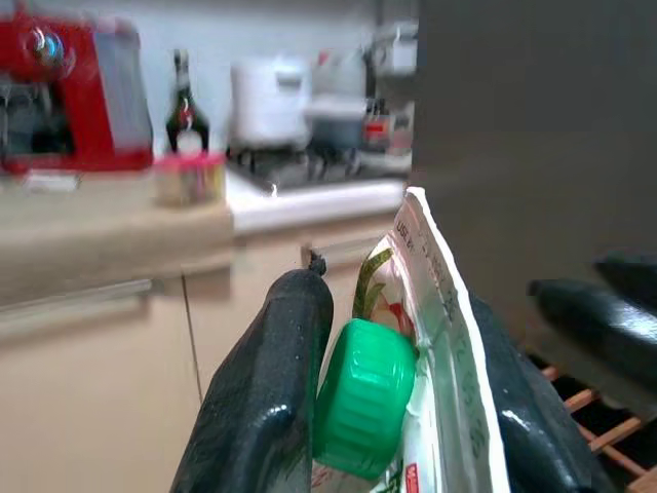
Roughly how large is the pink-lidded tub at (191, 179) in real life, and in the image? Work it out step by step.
Actual size ≈ 9.3 cm
Edges: (157, 181), (223, 178)
Size in pixels = √((223 − 157)² + (181 − 178)²) = 66 px
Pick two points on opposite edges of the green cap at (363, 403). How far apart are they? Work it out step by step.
Actual size ≈ 3.0 cm
Edges: (342, 469), (388, 329)
Size in pixels = √((388 − 342)² + (469 − 329)²) = 147 px
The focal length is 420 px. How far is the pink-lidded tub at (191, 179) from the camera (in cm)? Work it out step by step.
Distance = focal length × actual size ÷ size in pixels = 420 × 9.3 ÷ 66 = 59.2 cm
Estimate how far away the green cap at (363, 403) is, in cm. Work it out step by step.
Distance = focal length × actual size ÷ size in pixels = 420 × 3.0 ÷ 147 = 8.6 cm
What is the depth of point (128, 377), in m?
0.61
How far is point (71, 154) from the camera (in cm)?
79.9
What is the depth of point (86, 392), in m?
0.59
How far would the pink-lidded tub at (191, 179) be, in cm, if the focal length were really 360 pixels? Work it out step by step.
Distance = focal length × actual size ÷ size in pixels = 360 × 9.3 ÷ 66 = 50.7 cm
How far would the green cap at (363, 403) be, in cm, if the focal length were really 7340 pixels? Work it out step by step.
Distance = focal length × actual size ÷ size in pixels = 7340 × 3.0 ÷ 147 = 149.8 cm
